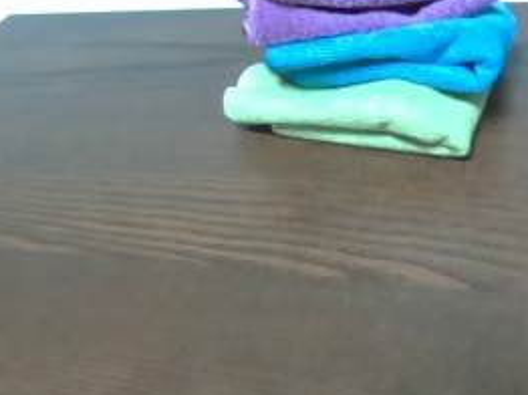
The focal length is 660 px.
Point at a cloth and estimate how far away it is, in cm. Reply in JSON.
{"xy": [387, 115], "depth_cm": 38.5}
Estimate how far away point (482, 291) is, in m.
0.314
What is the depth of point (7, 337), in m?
0.331
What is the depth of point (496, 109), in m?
0.428
